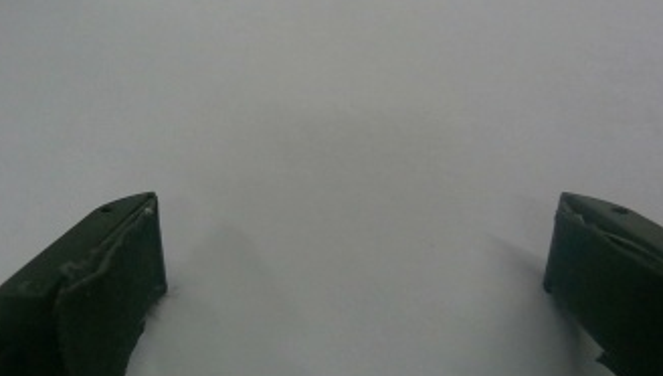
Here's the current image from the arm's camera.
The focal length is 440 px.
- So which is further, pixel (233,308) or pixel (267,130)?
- pixel (267,130)
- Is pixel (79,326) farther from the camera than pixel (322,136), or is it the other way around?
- pixel (322,136)
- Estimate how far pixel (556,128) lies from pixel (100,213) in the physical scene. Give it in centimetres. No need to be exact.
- 12 cm
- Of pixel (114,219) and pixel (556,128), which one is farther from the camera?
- pixel (556,128)
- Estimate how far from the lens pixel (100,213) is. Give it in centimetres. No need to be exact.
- 8 cm
